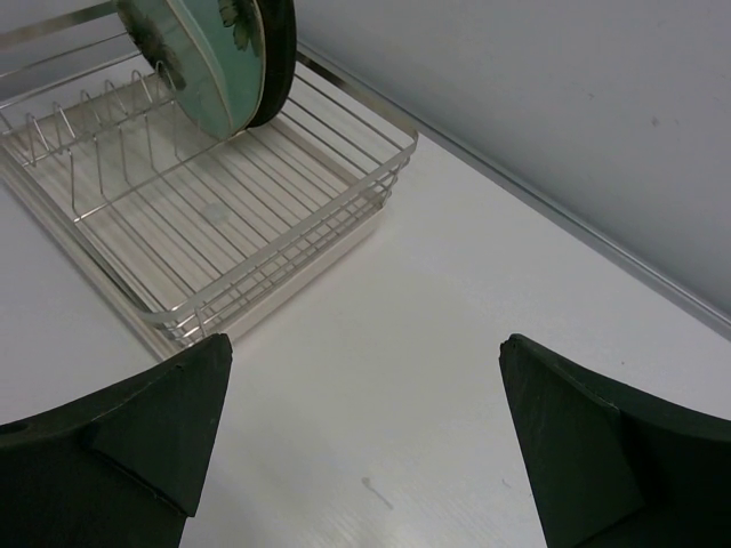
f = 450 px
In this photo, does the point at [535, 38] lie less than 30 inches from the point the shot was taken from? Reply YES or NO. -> YES
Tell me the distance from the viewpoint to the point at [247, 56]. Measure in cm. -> Around 44.3 centimetres.
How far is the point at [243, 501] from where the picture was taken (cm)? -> About 37.4 centimetres.
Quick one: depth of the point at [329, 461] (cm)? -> The point at [329, 461] sits about 39.9 centimetres away.
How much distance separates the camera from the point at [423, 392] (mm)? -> I'd say 443 millimetres.
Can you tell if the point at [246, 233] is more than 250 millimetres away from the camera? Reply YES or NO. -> YES
